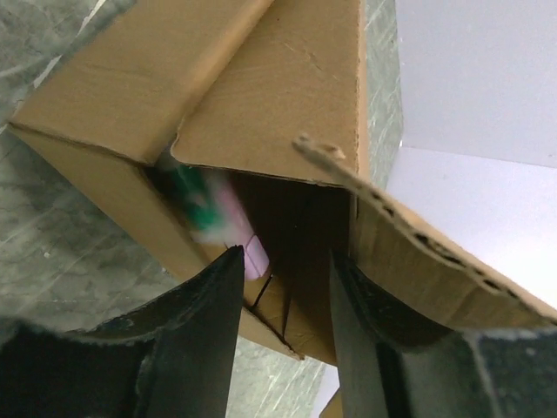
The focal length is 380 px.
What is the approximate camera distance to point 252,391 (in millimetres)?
387

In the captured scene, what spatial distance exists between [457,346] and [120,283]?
202 mm

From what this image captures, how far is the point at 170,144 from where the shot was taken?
0.120 metres

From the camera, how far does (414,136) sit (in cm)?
79.2

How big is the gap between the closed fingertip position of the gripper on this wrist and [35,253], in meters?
0.107

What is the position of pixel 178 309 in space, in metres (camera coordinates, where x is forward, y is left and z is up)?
(0.087, 0.023, -0.023)

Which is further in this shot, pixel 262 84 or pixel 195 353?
pixel 262 84

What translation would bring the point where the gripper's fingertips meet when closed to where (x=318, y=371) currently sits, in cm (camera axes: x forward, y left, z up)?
(44.1, -5.9, -23.9)

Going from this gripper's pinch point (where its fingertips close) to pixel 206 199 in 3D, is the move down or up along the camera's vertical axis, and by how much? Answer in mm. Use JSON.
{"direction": "up", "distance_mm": 22}

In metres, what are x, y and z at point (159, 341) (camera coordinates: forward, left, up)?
(0.062, 0.019, -0.022)

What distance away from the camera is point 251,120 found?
4.58 inches

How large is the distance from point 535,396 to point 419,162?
32.97 inches

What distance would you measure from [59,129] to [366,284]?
0.365 feet

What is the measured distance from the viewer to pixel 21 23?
0.142 metres

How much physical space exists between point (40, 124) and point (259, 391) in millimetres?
355

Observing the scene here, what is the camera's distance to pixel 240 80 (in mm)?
130

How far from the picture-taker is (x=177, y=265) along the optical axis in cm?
20.2

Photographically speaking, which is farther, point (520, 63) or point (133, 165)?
point (520, 63)

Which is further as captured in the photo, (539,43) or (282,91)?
(539,43)

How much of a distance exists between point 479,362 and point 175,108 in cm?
11.3

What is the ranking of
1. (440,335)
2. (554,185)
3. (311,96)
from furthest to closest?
(554,185) > (311,96) > (440,335)

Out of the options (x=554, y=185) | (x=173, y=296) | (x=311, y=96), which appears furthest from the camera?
(x=554, y=185)

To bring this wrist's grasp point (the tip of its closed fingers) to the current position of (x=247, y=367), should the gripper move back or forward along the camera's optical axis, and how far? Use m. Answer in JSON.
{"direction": "forward", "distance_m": 0.214}

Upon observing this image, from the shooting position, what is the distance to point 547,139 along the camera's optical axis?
0.642 metres

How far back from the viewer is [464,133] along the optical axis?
72.1cm

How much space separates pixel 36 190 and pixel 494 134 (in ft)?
2.458

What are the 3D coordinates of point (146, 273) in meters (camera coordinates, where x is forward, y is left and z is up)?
(0.222, 0.076, -0.038)
